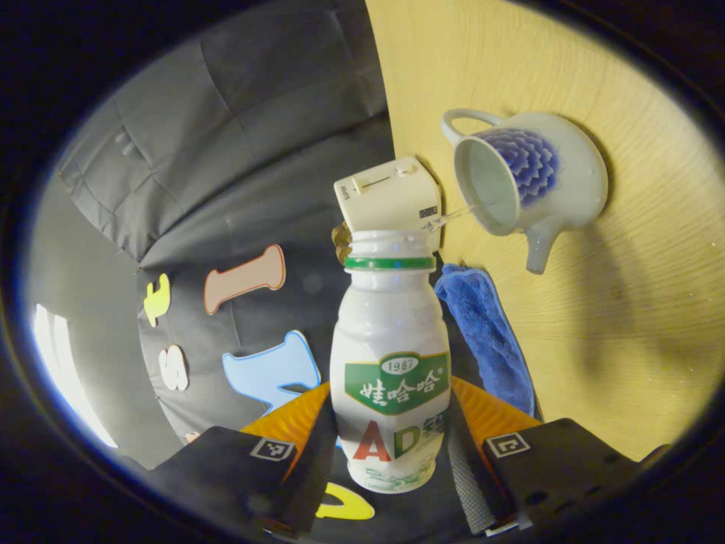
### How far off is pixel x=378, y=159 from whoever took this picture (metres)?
0.676

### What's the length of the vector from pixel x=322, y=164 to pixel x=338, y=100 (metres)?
0.237

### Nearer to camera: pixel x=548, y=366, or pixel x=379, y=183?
pixel x=548, y=366

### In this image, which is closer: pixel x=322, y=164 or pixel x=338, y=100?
pixel x=338, y=100

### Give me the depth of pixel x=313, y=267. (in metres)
0.654

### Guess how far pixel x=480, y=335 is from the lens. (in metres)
0.381

